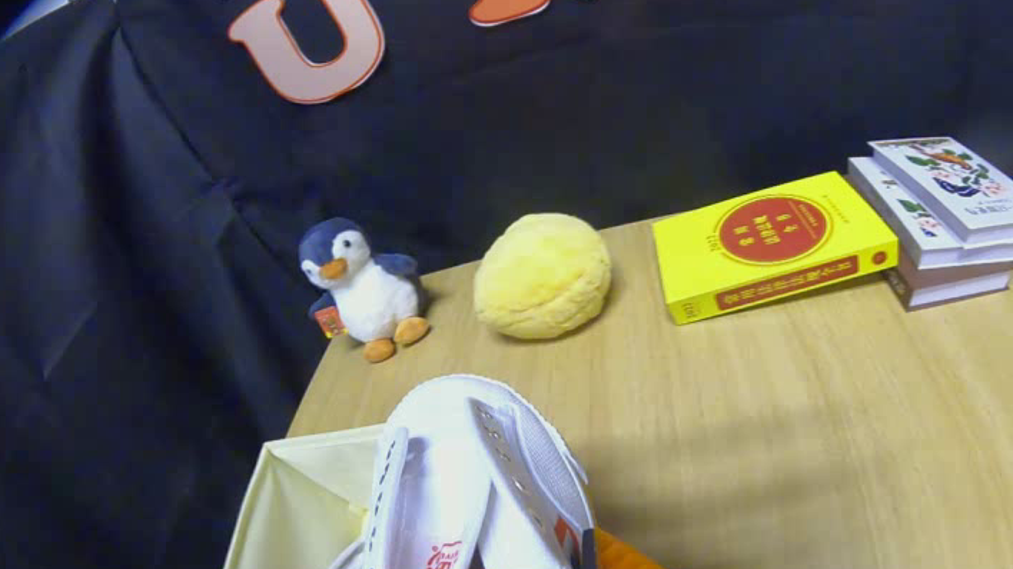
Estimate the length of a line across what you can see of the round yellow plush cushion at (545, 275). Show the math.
True size ≈ 14.6 cm
Edge pixels: (477, 275), (610, 275)
Size in pixels = 610 − 477 = 133 px
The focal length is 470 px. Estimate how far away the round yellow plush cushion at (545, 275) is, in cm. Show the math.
Depth = focal length × true size / size in pixels = 470 × 14.6 / 133 = 51.6 cm
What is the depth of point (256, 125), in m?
0.634
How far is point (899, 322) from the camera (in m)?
0.412
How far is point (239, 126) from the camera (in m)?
0.633
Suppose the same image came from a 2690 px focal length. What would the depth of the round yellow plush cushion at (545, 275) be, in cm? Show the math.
Depth = focal length × true size / size in pixels = 2690 × 14.6 / 133 = 295.3 cm
